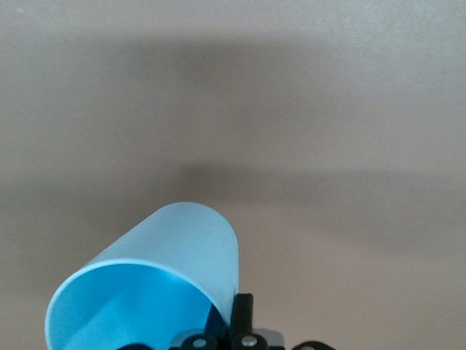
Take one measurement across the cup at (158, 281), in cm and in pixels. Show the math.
Physical size ≈ 8.5 cm
Edge pixels: (45, 319), (238, 256)
Size in the image = √((238 − 45)² + (319 − 256)²) = 203 px
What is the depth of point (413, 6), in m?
0.242
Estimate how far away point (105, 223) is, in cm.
34.0
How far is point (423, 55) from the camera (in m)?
0.253
